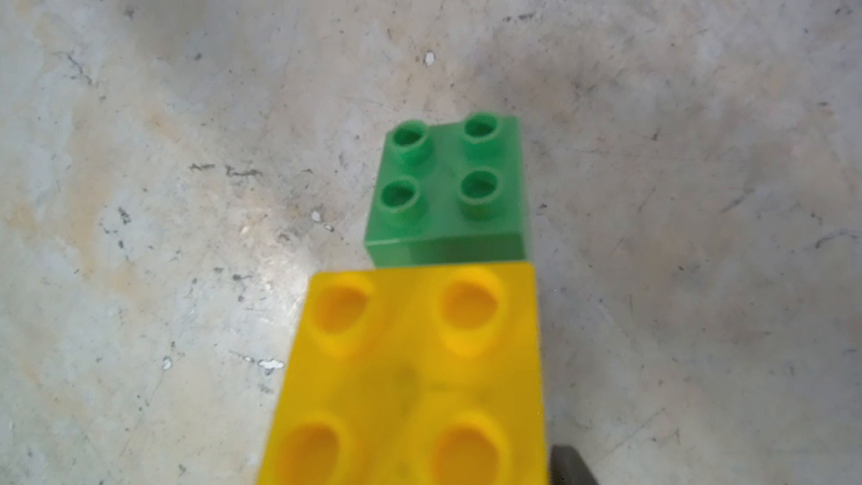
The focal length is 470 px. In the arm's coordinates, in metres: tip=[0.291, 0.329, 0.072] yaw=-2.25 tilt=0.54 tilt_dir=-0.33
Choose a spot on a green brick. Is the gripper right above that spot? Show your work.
Green brick: at (420, 207)
Spot straight below the gripper: (500, 366)
Gap right in the image ~ -0.006 m
Gap up in the image ~ 0.048 m
Image right, in the arm's axes = (cos(yaw), sin(yaw)) = (cos(-2.25), sin(-2.25)) = (-0.628, -0.778)
Image up, in the arm's axes = (-sin(yaw), cos(yaw)) = (0.778, -0.628)
Move = gap right * image right + gap up * image up = -0.006 * (-0.628, -0.778) + 0.048 * (0.778, -0.628) = (0.041, -0.025) m
New position = tip + move = (0.291, 0.329) + (0.041, -0.025) = (0.332, 0.304) m
Distance to move = sqrt(0.041**2 + (-0.025)**2) = 0.048 m
Lined up (within 0.02 m)? 0.048 >= 0.02, so no
